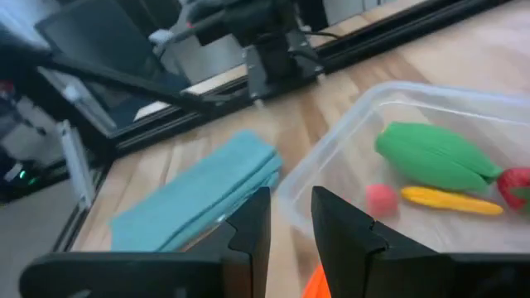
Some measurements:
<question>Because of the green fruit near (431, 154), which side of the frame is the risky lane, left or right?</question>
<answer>right</answer>
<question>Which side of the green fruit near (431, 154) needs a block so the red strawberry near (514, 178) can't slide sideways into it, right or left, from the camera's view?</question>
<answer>right</answer>
